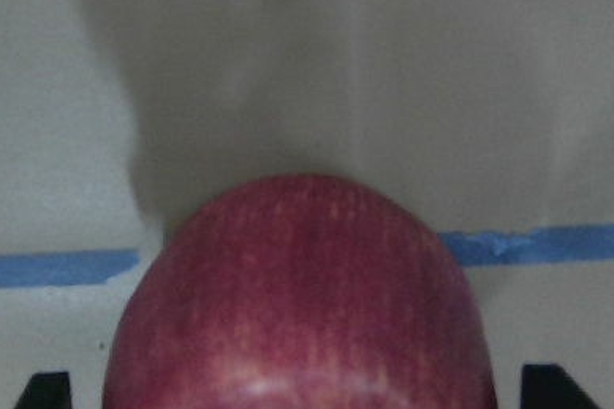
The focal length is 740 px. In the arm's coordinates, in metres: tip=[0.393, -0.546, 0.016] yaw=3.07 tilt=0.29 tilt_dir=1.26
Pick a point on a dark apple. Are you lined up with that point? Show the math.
Dark apple: at (299, 352)
Where the gripper would land: (291, 324)
Offset right in the picture ≈ 0.001 m
Offset up in the picture ≈ 0.040 m, after correcting for the viewing angle (in raw pixels, the point is below the landing spot)
Picture right, in the arm's axes = (cos(yaw), sin(yaw)) = (cos(3.07), sin(3.07)) = (-0.997, 0.072)
Picture up, in the arm's axes = (-sin(yaw), cos(yaw)) = (-0.072, -0.997)
Move = offset right × picture right + offset up × picture up = 0.001 × (-0.997, 0.072) + 0.040 × (-0.072, -0.997) = (-0.004, -0.040) m
New position = tip + move = (0.393, -0.546) + (-0.004, -0.040) = (0.389, -0.586) m
Length of the move = √((-0.004)² + (-0.040)²) = 0.040 m
Lined up (within 0.02 m)? 0.040 ≥ 0.02, so no
